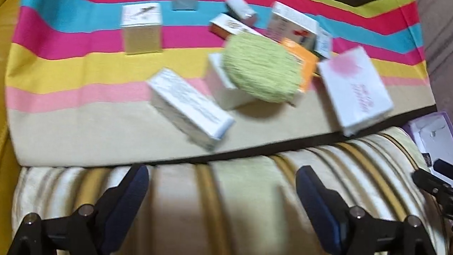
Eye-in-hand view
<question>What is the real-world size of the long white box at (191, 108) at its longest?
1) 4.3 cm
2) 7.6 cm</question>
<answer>2) 7.6 cm</answer>
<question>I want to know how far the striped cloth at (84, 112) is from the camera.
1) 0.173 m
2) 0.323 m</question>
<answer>1) 0.173 m</answer>
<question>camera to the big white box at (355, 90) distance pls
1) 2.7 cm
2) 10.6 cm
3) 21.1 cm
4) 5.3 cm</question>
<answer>3) 21.1 cm</answer>
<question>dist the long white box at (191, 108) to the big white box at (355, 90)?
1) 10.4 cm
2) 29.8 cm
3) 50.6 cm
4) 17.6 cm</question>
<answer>4) 17.6 cm</answer>
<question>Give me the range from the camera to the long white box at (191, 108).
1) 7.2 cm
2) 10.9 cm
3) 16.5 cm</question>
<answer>3) 16.5 cm</answer>
